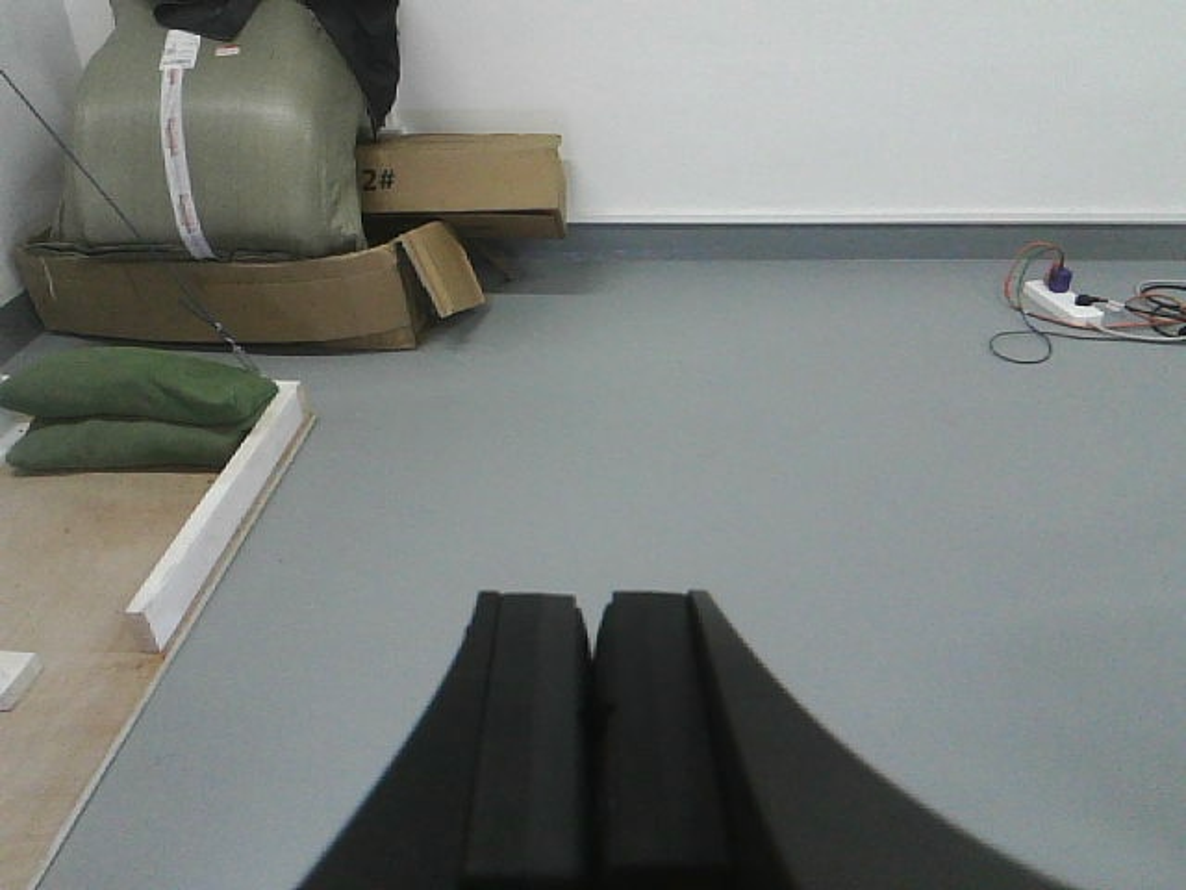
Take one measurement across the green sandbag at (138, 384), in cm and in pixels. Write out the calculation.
True size ≈ 13.3 cm
Edge pixels: (137, 418), (140, 348)
Size in pixels = √((140 − 137)² + (418 − 348)²) = 70 px
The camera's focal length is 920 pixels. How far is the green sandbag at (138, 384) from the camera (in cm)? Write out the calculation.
Distance = focal length × true size / size in pixels = 920 × 13.3 / 70 = 174.8 cm
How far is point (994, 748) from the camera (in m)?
1.181
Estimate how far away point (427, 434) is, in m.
1.837
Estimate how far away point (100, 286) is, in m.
2.086
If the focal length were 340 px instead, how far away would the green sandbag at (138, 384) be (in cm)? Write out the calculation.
Distance = focal length × true size / size in pixels = 340 × 13.3 / 70 = 64.6 cm
